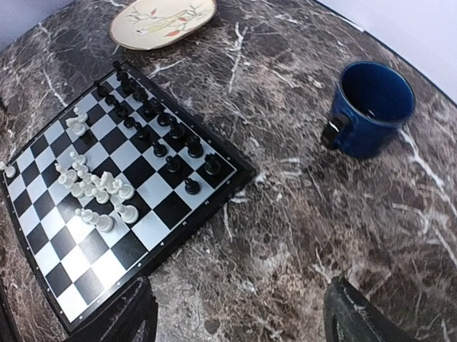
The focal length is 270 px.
fingers to the board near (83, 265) how far
Something like 24.2 centimetres.
From the jaws, how far left or right is the dark blue cup?
About 16.6 centimetres to the right.
What's the forward offset of the dark blue cup from the fingertips along the tool axis?
24.8 centimetres in the pointing direction.
In the wrist-mounted camera's picture, how far above or below the tool's aim does the dark blue cup appear?
1.2 centimetres up.
